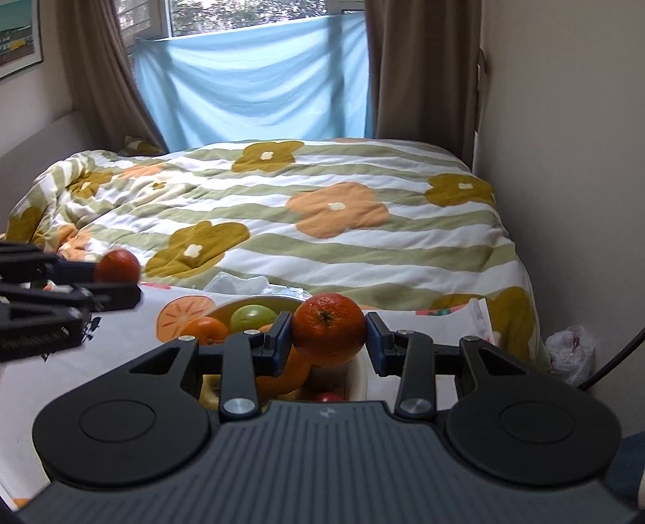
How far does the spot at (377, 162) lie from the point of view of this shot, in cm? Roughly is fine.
105 centimetres
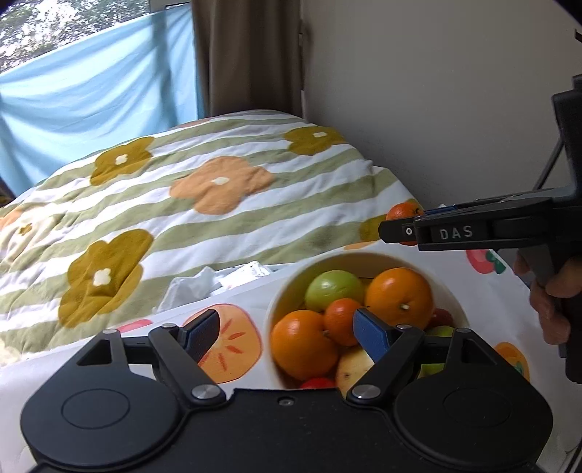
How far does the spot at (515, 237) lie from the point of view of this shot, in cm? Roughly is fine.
10 centimetres
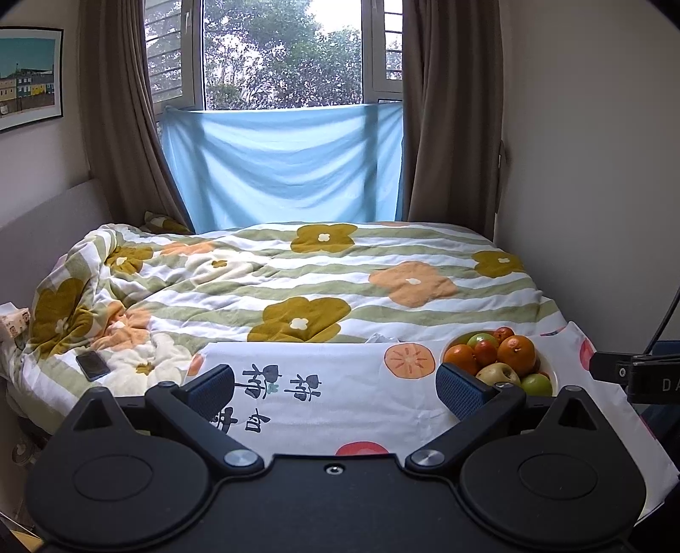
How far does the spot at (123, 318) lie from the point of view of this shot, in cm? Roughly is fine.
91 centimetres
